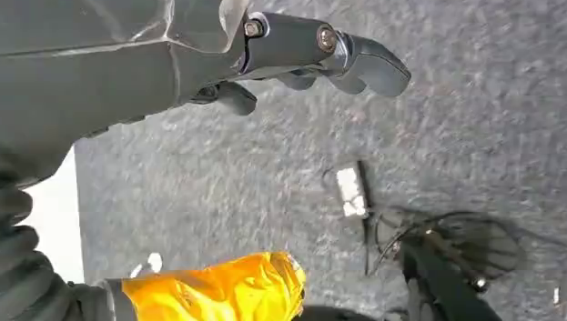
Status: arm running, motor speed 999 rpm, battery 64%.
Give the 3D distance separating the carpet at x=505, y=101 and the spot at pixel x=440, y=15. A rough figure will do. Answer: about 17 cm
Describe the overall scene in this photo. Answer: A dark mechanical hand reaches in from the upper left above a speckled floor surface. A shiny, crinkled item sits near the bottom edge, and a small pale box lies beside a tangle of dark cables and equipment on the right.
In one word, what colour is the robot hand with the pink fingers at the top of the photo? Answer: Grey
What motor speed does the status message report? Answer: The reported motor speed is 999 rpm.
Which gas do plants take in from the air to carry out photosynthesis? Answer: Plants take in carbon dioxide for photosynthesis.
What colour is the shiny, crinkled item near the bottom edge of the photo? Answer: It is a bright yellow-orange.
